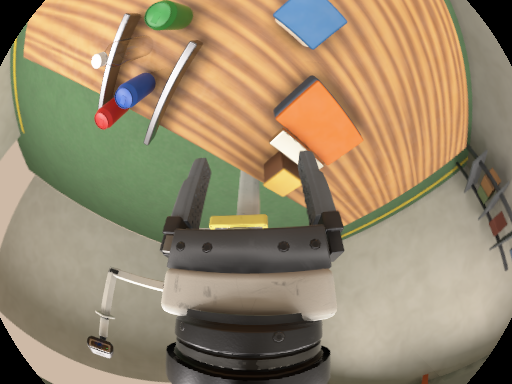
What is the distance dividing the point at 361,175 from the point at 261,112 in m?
0.486

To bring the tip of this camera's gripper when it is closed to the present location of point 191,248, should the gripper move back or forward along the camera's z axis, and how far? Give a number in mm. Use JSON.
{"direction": "back", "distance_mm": 61}

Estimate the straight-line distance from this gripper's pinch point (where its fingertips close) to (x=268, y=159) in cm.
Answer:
45.6

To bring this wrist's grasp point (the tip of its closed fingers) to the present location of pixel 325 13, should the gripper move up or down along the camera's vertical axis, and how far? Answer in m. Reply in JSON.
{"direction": "up", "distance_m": 0.306}

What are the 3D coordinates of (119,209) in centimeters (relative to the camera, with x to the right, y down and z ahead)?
(-239.8, 30.7, 234.3)

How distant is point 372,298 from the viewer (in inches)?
82.49

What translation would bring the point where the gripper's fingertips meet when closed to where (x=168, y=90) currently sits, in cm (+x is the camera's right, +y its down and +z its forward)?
(-20.8, -22.1, 19.7)

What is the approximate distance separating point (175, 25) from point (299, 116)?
0.349 m

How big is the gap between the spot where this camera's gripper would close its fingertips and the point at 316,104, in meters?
0.323

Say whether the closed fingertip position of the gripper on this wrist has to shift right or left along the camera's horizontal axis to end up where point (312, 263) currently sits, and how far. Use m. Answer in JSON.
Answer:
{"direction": "right", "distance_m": 0.024}

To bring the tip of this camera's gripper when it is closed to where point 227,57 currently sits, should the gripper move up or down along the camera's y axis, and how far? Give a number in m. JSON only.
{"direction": "up", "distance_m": 0.297}

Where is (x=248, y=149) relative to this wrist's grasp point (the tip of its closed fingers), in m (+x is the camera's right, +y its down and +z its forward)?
(-0.022, -0.114, 0.413)

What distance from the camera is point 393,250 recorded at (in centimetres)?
220.0

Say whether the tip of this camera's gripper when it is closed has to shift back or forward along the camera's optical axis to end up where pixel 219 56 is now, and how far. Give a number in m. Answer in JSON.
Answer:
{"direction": "forward", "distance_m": 0.186}

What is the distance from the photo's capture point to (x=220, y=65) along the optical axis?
33.3 centimetres

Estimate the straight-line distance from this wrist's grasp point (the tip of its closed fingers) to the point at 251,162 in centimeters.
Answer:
46.4

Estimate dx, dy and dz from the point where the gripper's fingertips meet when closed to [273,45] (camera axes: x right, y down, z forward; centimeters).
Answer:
(4.3, -31.5, 16.6)

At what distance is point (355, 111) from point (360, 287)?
322.0 centimetres

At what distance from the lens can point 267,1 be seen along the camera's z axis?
8.04 inches

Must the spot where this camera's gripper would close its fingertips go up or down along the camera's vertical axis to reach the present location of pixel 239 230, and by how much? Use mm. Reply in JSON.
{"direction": "down", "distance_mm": 39}
